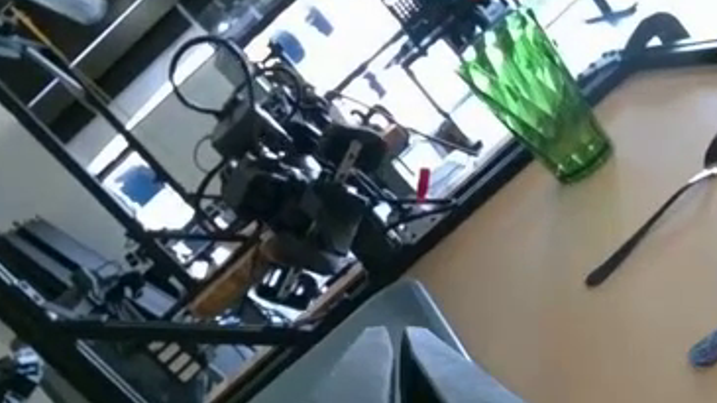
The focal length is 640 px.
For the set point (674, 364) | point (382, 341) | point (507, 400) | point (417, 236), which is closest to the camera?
point (507, 400)

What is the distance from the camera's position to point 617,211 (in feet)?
1.594

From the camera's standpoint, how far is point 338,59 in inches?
181.99

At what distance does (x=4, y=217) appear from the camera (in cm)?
457.1

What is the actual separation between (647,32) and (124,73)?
4359 mm

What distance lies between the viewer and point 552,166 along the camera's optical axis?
2.054ft

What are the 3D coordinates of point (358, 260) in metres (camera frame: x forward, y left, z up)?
(0.812, 0.000, -0.076)

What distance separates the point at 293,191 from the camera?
600 mm

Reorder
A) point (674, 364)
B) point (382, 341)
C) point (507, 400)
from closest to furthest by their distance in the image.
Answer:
point (507, 400) → point (382, 341) → point (674, 364)

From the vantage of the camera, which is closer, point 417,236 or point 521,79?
point 521,79

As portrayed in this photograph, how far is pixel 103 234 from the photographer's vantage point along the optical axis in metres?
4.607

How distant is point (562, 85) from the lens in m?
0.602

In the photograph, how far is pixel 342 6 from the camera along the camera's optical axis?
15.001 feet

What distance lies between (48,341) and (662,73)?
2.490ft

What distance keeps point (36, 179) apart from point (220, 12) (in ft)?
5.843

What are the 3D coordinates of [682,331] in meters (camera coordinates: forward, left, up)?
(0.332, -0.170, -0.068)

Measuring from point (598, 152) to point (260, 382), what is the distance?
20.31 inches

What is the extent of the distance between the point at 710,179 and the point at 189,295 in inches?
69.00

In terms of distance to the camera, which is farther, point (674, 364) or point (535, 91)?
point (535, 91)

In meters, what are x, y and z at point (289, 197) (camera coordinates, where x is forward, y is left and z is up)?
(0.601, 0.065, 0.003)

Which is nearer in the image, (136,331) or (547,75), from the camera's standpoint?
(547,75)

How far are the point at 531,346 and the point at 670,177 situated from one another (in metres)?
0.167

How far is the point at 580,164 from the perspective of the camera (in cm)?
60.9
